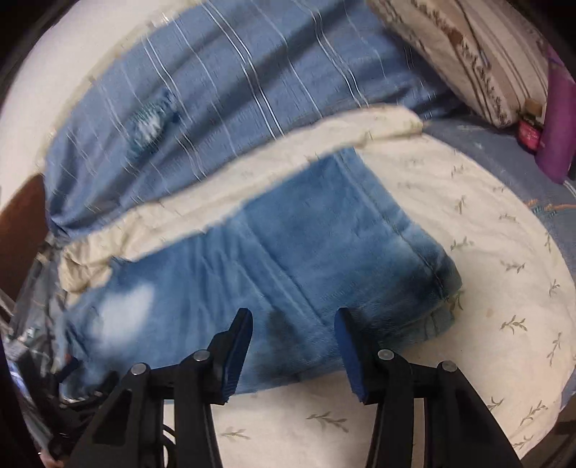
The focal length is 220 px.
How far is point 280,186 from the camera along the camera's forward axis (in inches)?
8.25

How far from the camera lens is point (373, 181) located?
0.159 metres

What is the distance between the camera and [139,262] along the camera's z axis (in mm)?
276

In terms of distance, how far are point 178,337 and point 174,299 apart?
0.045 m

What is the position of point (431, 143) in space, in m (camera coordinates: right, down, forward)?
(0.179, -0.143, 0.218)

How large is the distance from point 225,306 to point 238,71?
1.270 ft

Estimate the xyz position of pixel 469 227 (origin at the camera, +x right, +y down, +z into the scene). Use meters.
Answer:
(0.147, -0.022, 0.139)

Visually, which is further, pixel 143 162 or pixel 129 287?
pixel 143 162

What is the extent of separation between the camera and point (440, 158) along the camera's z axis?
0.641ft

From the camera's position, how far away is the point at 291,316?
5.65 inches

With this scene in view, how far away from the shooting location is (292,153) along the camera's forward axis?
0.962 feet

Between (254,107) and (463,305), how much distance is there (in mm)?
404

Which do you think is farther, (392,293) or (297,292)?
(297,292)

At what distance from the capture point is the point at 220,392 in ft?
0.208

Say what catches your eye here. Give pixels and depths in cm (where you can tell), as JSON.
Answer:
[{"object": "cream quilt", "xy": [486, 288]}, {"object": "jeans", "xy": [306, 252], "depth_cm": 16.8}]

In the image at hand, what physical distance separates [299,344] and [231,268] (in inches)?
3.51

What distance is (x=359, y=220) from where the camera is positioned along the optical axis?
158 mm
